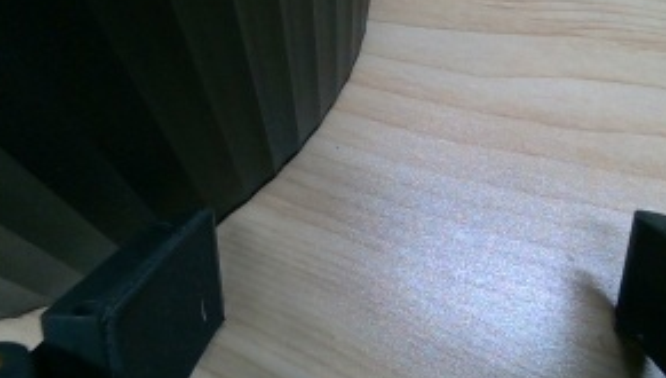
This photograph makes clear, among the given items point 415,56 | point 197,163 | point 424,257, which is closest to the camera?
point 197,163

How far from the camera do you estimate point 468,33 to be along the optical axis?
138 mm

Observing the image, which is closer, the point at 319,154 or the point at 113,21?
the point at 113,21

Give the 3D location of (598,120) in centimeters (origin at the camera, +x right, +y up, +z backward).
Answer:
(6.7, 1.7, -12.1)

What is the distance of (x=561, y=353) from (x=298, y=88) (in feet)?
0.249

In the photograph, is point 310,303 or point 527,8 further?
point 527,8

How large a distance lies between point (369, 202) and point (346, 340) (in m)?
0.032

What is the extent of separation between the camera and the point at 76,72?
0.213 ft

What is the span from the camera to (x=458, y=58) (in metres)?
0.134

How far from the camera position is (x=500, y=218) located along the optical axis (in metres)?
0.110

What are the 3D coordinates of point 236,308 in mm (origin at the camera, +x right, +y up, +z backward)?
(-20, -25, -105)

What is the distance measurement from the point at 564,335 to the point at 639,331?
0.048 ft

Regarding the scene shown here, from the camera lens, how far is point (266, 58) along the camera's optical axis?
89 mm

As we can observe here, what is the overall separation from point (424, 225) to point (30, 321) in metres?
0.078

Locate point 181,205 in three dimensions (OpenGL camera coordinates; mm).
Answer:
(-26, -3, -88)

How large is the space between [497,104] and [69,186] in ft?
0.318

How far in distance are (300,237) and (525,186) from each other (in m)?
0.053

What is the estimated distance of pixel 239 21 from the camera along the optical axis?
79 mm

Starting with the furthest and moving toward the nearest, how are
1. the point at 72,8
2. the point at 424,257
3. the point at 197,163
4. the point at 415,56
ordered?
the point at 415,56 > the point at 424,257 > the point at 197,163 > the point at 72,8

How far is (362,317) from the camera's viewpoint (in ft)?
0.333

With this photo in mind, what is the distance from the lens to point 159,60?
72 mm

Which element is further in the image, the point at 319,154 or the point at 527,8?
the point at 527,8

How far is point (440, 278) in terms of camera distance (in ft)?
0.341
